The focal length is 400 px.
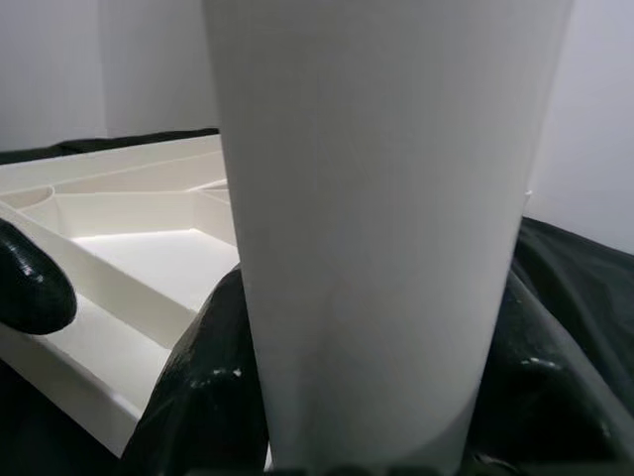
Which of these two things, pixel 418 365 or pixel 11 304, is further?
pixel 11 304

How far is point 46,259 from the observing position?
11.2cm

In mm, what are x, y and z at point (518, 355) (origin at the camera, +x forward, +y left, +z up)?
(54, -27, -17)

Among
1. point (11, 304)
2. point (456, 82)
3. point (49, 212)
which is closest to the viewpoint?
point (456, 82)

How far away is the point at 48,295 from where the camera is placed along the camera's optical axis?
108mm

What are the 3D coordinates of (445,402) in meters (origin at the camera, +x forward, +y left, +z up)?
(0.057, -0.018, -0.024)

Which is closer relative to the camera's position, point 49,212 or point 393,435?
point 393,435

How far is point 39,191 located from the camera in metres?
0.303

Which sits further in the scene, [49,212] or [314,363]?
[49,212]

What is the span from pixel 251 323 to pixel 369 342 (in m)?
0.018

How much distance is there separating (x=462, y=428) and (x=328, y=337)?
0.085 ft

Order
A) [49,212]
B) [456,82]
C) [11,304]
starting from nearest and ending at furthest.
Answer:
[456,82] < [11,304] < [49,212]

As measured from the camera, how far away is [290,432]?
0.063 m

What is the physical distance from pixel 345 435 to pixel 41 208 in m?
0.312

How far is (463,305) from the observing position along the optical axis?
5.3 centimetres

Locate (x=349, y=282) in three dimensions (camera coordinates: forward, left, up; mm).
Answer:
(52, -4, -6)

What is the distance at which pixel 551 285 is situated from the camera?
1.311 feet

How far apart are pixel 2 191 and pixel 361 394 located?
12.82 inches

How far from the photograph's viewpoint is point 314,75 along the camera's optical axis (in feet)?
0.159

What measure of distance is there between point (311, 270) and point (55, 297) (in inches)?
3.62

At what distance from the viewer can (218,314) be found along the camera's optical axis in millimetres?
66

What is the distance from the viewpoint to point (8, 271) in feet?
0.341
